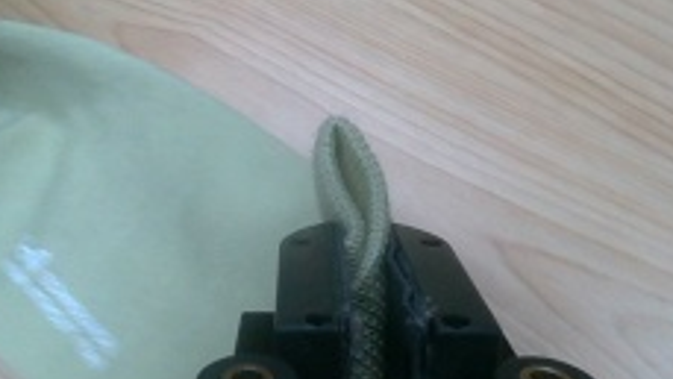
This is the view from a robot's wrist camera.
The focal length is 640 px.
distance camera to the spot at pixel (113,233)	15.5 cm
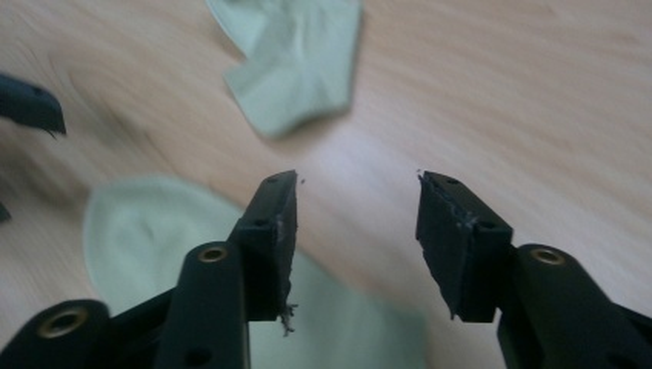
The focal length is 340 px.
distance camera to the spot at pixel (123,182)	19.0 cm
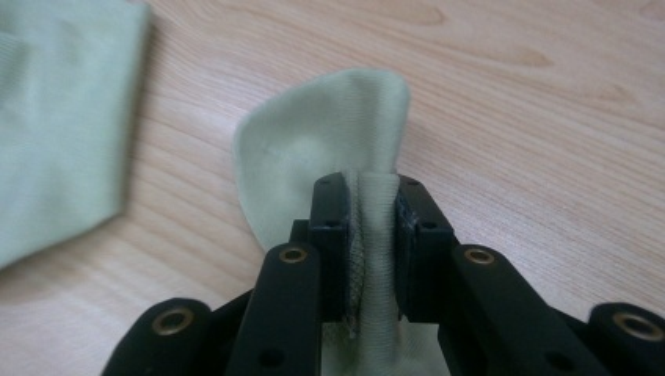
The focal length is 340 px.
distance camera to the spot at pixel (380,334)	8.3 cm
